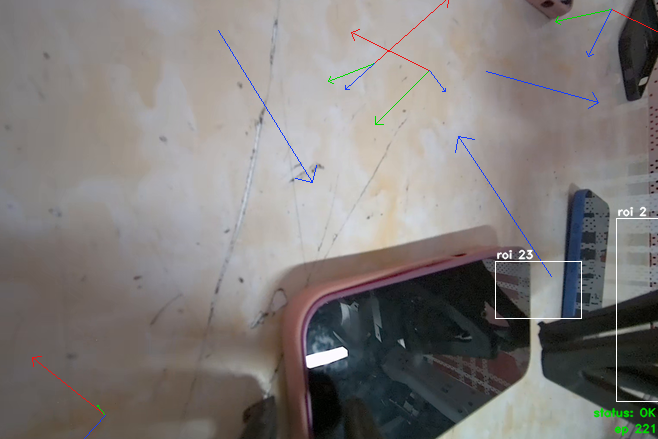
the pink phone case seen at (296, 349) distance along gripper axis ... 0.9cm
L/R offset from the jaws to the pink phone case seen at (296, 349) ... 0.3cm left
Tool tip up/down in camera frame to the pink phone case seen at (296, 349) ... up
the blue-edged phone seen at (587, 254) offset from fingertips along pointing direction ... 15.3cm
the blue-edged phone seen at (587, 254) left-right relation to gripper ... right
